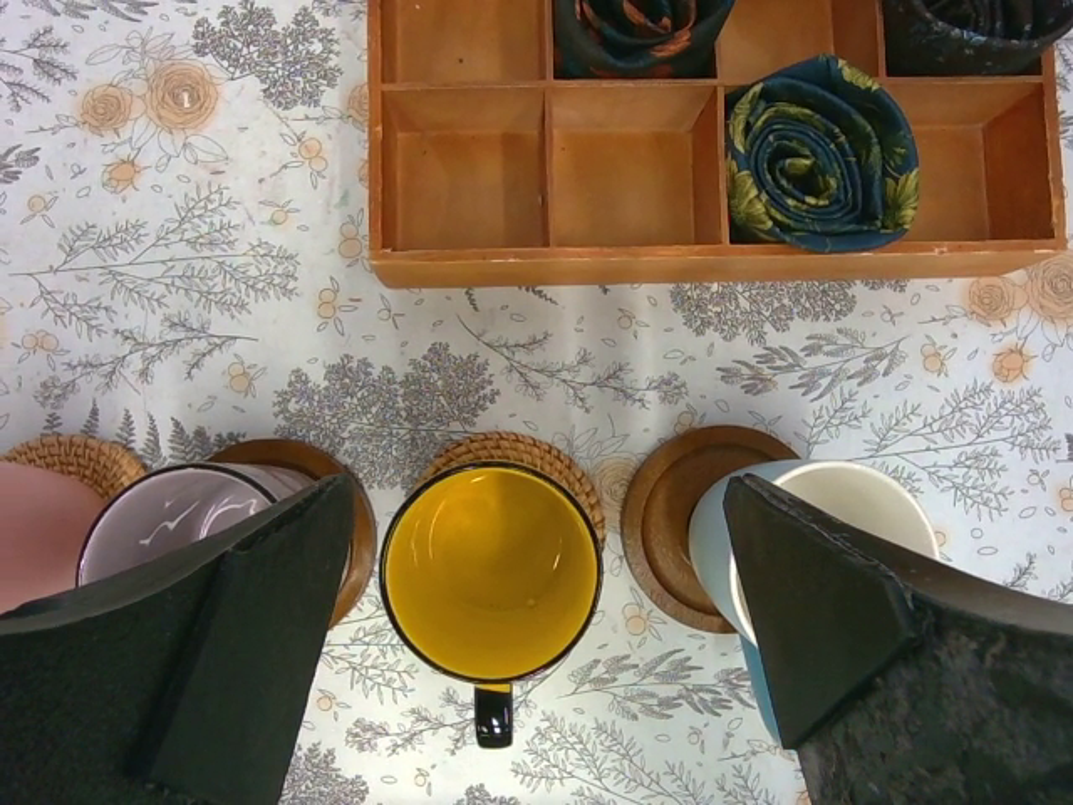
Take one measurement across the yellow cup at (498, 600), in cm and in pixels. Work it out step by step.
Actual span: about 8.6 cm
Endpoints: (390, 528), (568, 647)
Apparent span = sqrt((568 - 390)^2 + (647 - 528)^2) = 214 px
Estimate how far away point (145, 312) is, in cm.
35.3
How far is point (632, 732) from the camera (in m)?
0.348
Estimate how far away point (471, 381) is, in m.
0.357
